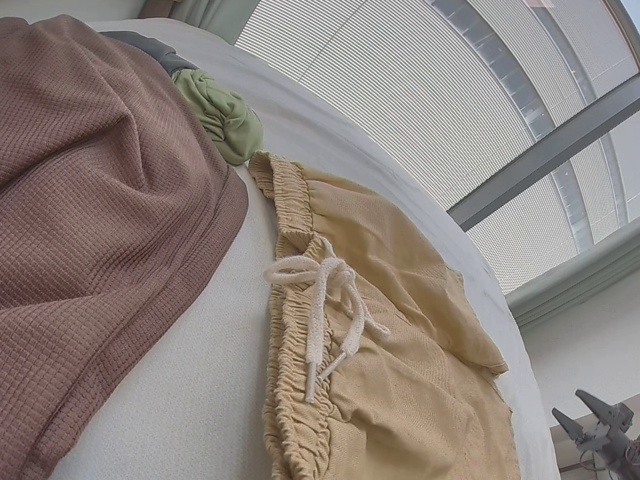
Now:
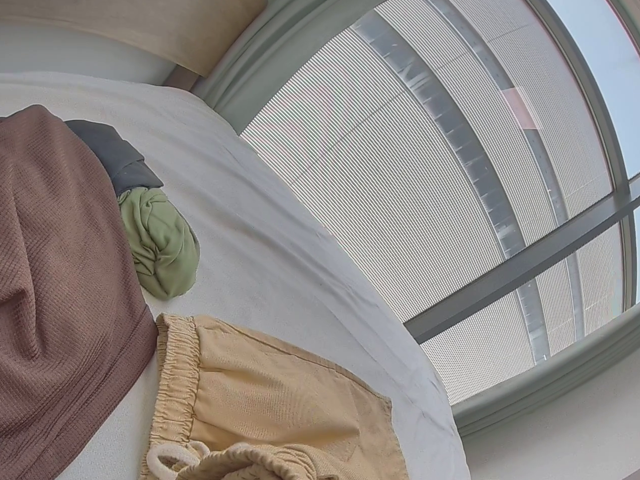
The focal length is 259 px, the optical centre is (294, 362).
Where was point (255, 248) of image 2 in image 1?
[298, 128]
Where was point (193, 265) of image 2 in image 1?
[260, 131]
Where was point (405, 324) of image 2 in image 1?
[447, 211]
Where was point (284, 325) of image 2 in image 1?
hidden
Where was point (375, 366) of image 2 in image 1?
[434, 241]
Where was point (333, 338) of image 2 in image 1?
hidden
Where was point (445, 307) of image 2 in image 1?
[486, 190]
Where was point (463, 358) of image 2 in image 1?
[510, 245]
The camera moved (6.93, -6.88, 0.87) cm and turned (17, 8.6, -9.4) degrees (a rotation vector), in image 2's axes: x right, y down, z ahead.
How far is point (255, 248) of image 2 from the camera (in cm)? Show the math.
Match in image 1: (298, 128)
Lens distortion: too large to triangulate
Depth ≈ 42.0 cm
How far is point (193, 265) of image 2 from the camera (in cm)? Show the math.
Match in image 1: (260, 131)
Lens distortion: too large to triangulate
Depth ≈ 24.9 cm
